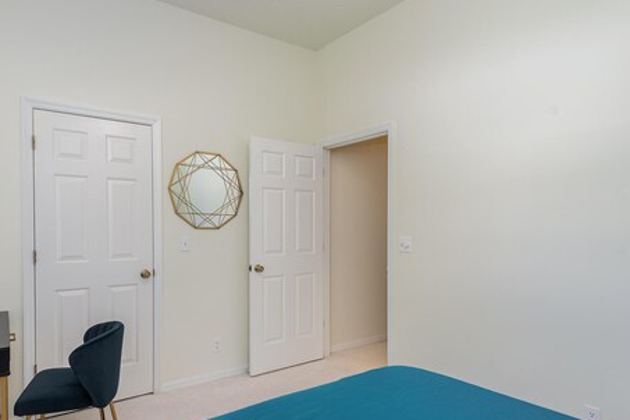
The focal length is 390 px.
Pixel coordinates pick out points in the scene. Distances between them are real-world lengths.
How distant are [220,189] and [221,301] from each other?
95cm

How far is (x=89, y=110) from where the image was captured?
2.65 m

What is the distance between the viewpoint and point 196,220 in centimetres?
311

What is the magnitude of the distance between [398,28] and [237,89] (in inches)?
54.7

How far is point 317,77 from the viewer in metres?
4.02

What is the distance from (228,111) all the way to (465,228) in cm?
210

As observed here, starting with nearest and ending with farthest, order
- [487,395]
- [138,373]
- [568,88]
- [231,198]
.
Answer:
1. [487,395]
2. [568,88]
3. [138,373]
4. [231,198]

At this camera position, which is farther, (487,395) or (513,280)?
(513,280)

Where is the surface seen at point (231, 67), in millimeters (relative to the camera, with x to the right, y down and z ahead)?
(-737, -1223, 3429)

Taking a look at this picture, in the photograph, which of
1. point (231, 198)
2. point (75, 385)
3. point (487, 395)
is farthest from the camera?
point (231, 198)

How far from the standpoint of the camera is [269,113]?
3658 millimetres

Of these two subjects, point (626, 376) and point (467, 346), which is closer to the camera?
point (626, 376)

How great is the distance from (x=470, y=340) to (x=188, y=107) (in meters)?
2.71

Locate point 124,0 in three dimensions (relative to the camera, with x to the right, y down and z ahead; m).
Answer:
(-1.41, -1.53, 2.87)

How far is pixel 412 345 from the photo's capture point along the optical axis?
3.03m

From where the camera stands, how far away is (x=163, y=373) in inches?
113

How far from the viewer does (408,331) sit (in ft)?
10.1

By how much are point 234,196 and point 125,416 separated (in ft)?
6.02

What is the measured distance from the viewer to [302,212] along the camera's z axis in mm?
3675

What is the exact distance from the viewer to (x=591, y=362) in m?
2.19

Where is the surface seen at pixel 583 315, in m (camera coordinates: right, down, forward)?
(1.42, 0.57, 2.22)

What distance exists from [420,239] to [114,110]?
2434 mm

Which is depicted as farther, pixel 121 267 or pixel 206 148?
pixel 206 148
